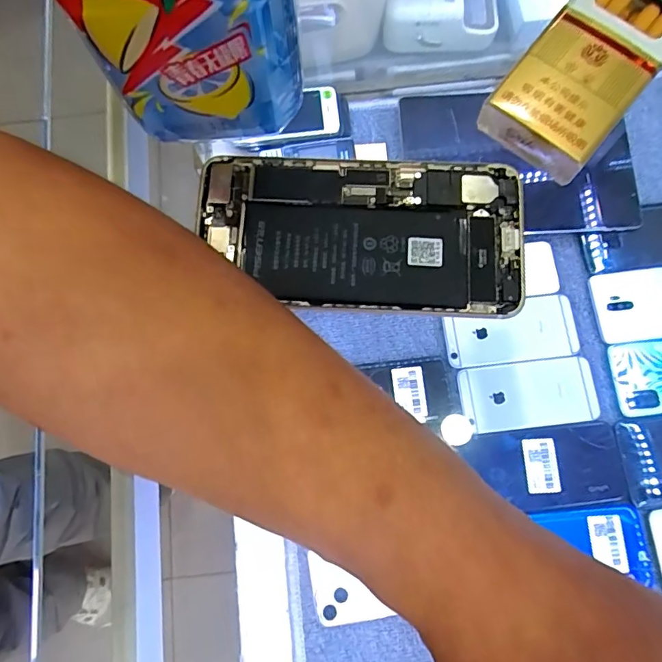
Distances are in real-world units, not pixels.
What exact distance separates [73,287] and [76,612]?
1.062 m

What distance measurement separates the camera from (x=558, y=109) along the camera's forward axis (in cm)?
22.5

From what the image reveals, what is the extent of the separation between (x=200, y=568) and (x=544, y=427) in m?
0.857

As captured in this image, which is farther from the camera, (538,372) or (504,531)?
(538,372)

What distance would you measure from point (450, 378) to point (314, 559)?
219 millimetres

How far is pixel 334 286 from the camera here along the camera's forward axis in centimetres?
23.0

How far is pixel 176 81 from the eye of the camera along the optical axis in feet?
0.659

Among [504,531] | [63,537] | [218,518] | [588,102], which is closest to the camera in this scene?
[504,531]

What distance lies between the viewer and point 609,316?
50.2 cm

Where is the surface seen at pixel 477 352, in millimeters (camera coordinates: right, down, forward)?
(150, 22, 497)

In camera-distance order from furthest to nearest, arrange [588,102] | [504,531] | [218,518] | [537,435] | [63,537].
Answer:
1. [218,518]
2. [63,537]
3. [537,435]
4. [588,102]
5. [504,531]

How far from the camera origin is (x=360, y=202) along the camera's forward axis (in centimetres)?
23.9

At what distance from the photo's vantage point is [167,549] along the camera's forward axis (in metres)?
1.049

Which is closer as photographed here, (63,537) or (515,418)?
(515,418)

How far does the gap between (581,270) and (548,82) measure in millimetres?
341

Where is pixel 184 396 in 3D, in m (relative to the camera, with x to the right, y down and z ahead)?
(-0.048, 0.021, 0.158)

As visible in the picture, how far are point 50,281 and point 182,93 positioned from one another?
0.104 meters

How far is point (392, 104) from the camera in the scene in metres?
0.564

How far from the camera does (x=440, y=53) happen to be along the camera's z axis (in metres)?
0.565

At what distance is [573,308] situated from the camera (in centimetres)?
51.0

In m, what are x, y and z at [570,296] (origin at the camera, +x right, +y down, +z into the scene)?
(0.253, -0.036, 0.512)

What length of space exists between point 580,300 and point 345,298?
1.253 feet

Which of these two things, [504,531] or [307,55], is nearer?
[504,531]
